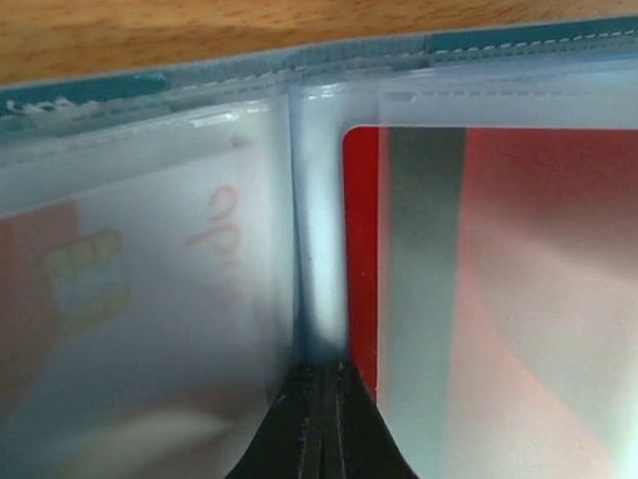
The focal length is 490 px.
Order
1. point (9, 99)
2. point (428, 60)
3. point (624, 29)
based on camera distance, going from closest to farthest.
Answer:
1. point (9, 99)
2. point (428, 60)
3. point (624, 29)

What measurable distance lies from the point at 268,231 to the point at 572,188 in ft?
0.148

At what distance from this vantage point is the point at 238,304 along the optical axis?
0.077 meters

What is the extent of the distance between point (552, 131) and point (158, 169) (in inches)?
2.12

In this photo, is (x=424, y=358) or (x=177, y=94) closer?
(x=177, y=94)

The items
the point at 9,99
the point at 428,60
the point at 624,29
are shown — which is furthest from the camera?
the point at 624,29

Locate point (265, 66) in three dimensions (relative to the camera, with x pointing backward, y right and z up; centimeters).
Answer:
(-7.1, -0.8, 2.5)

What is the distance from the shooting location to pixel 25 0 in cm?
5.6

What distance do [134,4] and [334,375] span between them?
0.218 feet

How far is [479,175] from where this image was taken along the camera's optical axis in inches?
2.82

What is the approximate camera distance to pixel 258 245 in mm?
76

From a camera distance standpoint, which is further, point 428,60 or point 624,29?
point 624,29

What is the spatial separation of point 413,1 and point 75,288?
68 mm

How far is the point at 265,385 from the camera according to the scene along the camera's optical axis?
0.283 feet

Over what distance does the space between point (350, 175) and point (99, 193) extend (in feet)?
0.116

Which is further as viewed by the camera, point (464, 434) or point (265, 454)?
point (464, 434)

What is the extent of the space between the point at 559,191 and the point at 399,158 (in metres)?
0.024

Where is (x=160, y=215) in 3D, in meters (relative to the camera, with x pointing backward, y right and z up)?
(-0.066, -0.021, 0.003)

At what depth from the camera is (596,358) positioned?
8.5 centimetres

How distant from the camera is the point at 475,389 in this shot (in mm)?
90

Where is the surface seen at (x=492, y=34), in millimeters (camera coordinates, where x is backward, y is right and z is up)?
(-90, 33, 39)

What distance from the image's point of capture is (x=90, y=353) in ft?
0.216

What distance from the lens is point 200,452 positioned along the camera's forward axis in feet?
0.274
